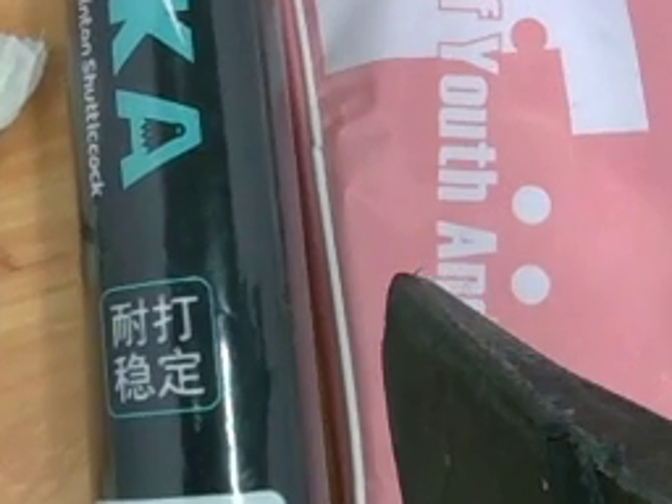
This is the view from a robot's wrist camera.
Operator: So how far is point (190, 224) from point (360, 366), in cm?
Robot: 7.6
Operator: What is the Euclidean distance between point (334, 460) and point (392, 30), in cm?
Robot: 13.2
Operator: What's the as-the-crow-flies distance from point (521, 266) to point (122, 318), in cm?
Robot: 12.7
Operator: Out of point (360, 366) and point (190, 224), which is closer in?
Robot: point (190, 224)
Operator: Report the depth value at point (122, 318). (Unit: cm)
Robot: 30.0
Operator: Need the farther of point (224, 324) and point (334, 460) from the camera.
Robot: point (334, 460)
Operator: I need to know: is point (392, 30) over 88 centimetres from the camera?
Robot: no
Operator: Is point (521, 266) at less than 20 centimetres from the camera?
Robot: no
